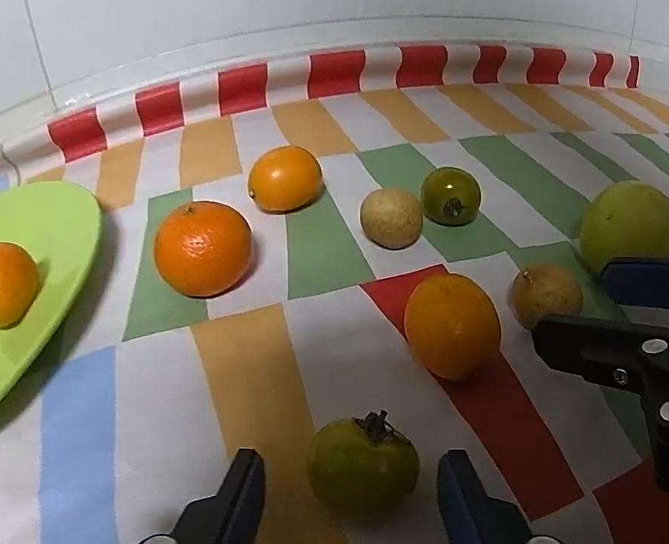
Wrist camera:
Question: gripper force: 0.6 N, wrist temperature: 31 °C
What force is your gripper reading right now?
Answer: My gripper force reading is 0.6 N.

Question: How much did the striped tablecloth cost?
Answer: I can't tell the tablecloth's price from a photo.

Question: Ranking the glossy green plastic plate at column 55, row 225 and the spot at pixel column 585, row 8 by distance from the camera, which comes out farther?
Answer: spot at pixel column 585, row 8

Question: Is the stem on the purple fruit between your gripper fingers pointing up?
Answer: The stem does point up, but the fruit between my fingers is green, not purple.

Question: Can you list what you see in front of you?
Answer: I see several orange fruits, some green and tan round fruits or vegetables, a plate, a striped cloth, a tiled wall and parts of a gripper.

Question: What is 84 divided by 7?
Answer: It's 12.

